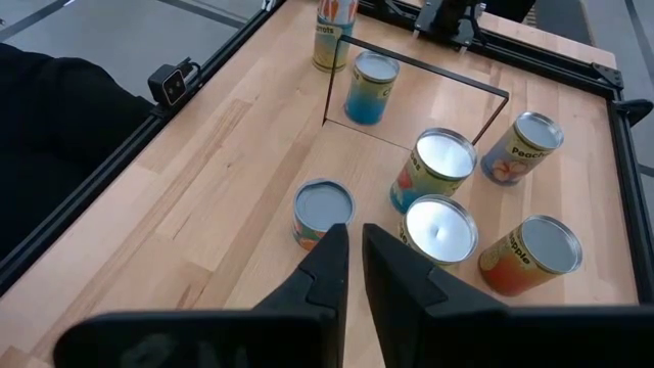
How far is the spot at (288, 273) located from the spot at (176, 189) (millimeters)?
206 mm
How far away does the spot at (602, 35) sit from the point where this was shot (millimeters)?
2453 mm
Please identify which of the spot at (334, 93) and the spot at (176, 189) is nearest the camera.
the spot at (176, 189)
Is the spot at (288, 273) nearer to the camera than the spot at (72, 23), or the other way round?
the spot at (288, 273)
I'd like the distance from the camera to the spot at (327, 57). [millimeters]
601 mm
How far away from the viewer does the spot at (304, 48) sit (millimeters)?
652 mm
